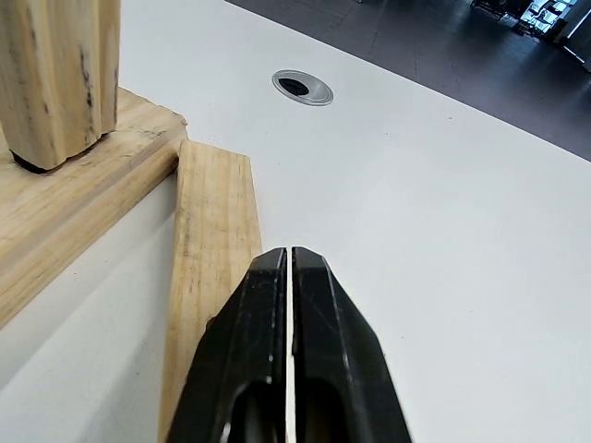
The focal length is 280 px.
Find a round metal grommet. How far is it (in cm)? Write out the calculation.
Location: (303, 87)
Edges: (273, 78), (332, 97)
Apparent size = √((332 - 273)² + (97 - 78)²) = 62 px
True size ≈ 7.1 cm
Depth = focal length · true size / apparent size = 280 · 7.1 / 62 = 32.1 cm
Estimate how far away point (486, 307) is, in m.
0.199
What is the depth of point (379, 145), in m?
0.294
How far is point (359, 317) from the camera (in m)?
0.065
